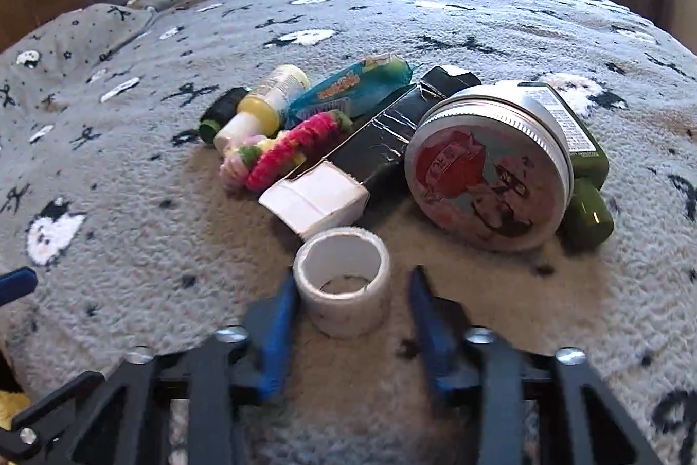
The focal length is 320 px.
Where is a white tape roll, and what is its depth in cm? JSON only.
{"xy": [345, 251], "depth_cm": 11.7}
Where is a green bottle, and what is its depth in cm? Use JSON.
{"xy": [588, 225], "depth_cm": 10.4}
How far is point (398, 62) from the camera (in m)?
0.183
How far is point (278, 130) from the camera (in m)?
0.197
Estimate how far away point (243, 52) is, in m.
0.356
